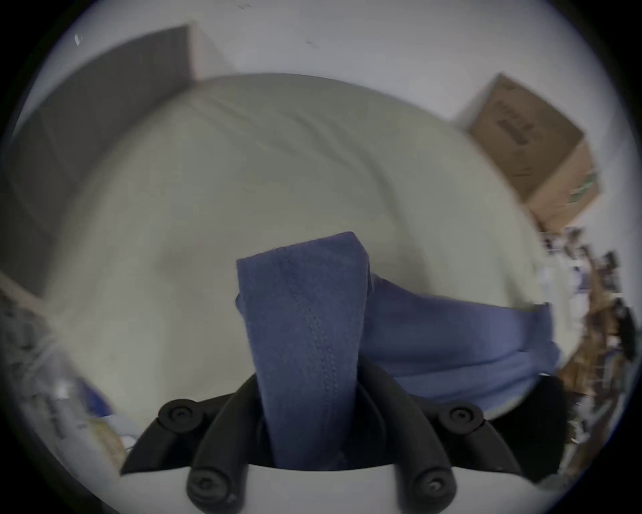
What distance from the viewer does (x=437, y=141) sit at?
0.435 meters

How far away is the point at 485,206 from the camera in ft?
1.071

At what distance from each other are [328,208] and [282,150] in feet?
0.476

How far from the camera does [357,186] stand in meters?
0.269

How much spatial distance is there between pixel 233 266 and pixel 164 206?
6.40 inches

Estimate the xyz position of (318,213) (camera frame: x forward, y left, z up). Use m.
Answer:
(0.238, 0.004, 0.056)

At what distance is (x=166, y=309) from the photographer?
0.163 metres

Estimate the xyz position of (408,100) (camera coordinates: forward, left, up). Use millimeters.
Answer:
(661, -431, 782)

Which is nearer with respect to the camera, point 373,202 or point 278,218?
point 278,218

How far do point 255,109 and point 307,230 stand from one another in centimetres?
38.2

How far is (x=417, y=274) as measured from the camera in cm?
21.8

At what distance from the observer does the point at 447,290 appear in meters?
0.213

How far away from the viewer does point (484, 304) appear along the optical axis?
0.696ft

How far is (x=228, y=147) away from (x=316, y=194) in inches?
7.75

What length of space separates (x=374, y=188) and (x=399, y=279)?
0.146 meters

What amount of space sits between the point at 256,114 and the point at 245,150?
0.524ft

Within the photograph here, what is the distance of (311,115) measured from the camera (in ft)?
1.196

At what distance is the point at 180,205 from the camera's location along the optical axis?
216 mm

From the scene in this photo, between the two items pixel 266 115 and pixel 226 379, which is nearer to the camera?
pixel 226 379

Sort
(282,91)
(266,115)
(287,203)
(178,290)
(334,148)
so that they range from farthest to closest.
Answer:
(282,91), (266,115), (334,148), (287,203), (178,290)

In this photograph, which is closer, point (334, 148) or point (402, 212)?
point (402, 212)

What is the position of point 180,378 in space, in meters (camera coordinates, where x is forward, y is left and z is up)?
(0.135, 0.147, -0.127)

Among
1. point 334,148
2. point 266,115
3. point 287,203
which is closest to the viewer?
point 287,203
